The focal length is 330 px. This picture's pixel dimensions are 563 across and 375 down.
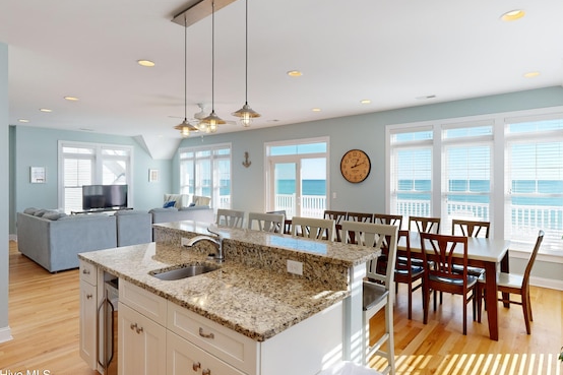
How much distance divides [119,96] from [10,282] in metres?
3.02

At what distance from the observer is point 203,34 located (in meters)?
2.71

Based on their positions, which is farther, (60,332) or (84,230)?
(84,230)

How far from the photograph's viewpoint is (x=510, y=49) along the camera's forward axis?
2.98 meters

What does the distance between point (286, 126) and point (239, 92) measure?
2.86 meters

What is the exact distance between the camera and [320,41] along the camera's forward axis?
2842 millimetres

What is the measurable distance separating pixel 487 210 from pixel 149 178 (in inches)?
350

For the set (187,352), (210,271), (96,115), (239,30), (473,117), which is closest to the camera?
(187,352)

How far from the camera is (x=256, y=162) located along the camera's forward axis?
7.93m

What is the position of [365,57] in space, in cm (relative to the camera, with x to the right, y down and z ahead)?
(84, -130, 322)

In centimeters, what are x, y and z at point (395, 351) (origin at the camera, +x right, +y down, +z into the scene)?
(97, 139, 281)

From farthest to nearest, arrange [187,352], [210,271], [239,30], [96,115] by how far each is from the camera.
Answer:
[96,115] → [239,30] → [210,271] → [187,352]

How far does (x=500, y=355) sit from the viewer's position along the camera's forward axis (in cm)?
275

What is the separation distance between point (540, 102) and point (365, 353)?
4.33m

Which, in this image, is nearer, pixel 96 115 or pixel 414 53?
pixel 414 53

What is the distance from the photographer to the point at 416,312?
3.60m

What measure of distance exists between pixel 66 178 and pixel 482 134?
30.3 ft

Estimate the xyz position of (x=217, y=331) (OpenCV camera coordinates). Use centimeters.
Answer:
(-27, 61, 140)

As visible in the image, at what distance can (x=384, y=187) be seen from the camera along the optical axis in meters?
5.76

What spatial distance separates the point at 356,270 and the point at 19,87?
501cm

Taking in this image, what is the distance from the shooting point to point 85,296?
2434 mm

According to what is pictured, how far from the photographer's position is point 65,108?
225 inches

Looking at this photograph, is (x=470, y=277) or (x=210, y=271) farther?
(x=470, y=277)
